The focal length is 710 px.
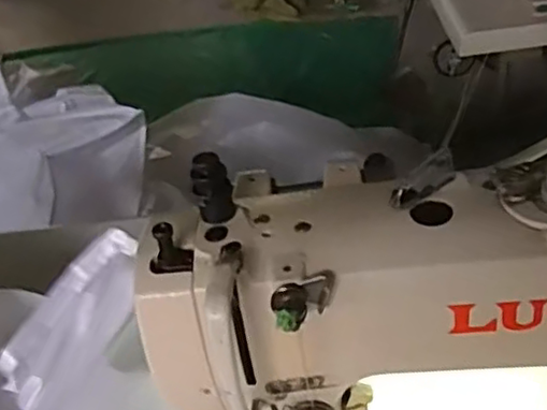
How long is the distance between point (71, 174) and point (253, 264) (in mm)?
1143

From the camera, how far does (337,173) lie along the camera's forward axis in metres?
0.394

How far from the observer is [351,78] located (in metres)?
2.744

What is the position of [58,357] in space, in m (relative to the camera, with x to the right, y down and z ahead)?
(-0.150, 0.108, 0.522)

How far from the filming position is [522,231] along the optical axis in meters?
0.329

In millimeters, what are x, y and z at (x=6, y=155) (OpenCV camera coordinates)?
(-508, -96, 1430)

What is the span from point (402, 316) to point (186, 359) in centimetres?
11.2

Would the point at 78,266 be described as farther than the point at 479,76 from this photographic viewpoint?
No

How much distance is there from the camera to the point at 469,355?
1.137 feet

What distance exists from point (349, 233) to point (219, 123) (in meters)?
1.512

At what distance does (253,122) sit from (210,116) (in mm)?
141

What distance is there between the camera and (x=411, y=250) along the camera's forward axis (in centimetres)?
33.4

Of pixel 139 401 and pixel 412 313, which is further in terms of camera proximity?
pixel 139 401

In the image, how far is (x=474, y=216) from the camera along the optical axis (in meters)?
0.340

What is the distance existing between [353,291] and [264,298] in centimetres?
4.2

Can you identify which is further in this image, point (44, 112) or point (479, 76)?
point (479, 76)

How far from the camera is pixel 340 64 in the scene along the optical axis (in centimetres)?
278.8

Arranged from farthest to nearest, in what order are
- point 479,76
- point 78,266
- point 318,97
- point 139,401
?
point 318,97
point 479,76
point 78,266
point 139,401

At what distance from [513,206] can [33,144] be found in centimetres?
116.4

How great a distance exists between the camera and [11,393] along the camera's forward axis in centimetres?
50.5

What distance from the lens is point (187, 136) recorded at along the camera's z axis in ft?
6.146

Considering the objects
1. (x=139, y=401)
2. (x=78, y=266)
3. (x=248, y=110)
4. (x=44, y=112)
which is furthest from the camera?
(x=248, y=110)

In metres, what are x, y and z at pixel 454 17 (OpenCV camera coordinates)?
(0.291, -0.302, 1.113)
